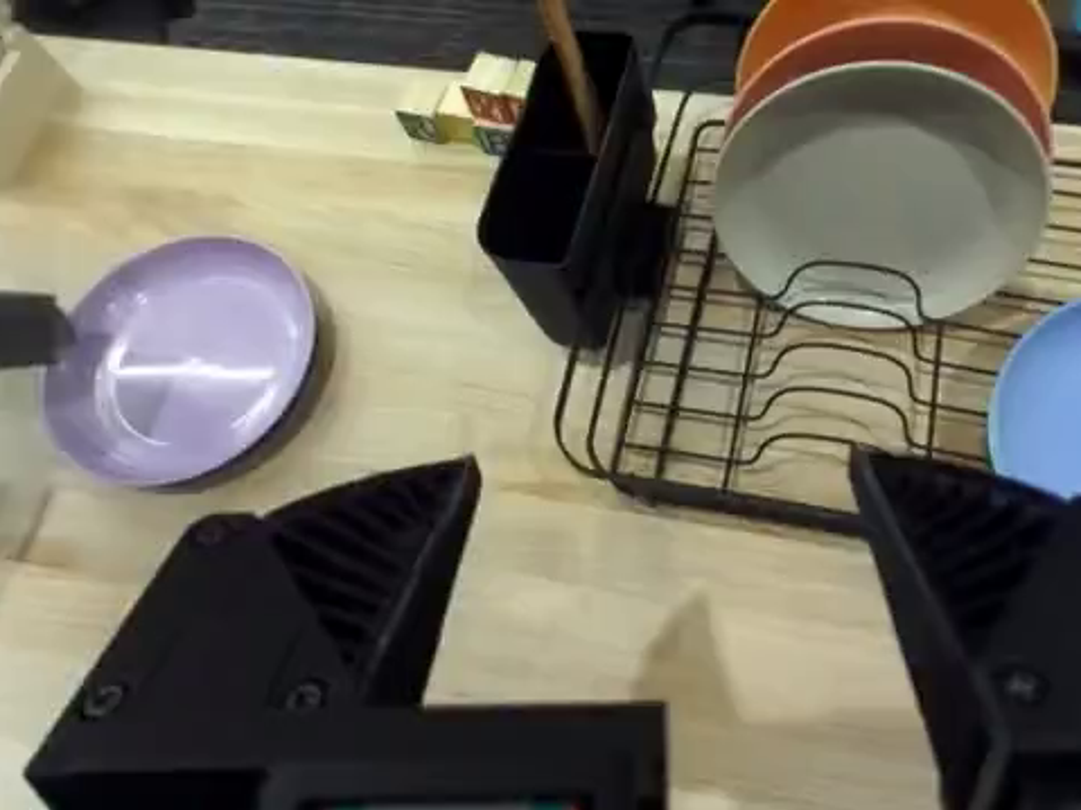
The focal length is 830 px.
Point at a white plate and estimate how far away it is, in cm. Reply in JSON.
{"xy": [881, 165], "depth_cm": 44.3}
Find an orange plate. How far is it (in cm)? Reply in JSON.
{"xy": [876, 37], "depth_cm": 39.3}
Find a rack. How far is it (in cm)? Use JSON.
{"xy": [730, 393], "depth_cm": 50.5}
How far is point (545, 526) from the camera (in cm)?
48.3
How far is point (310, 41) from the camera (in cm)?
189.1
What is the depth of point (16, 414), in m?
0.542
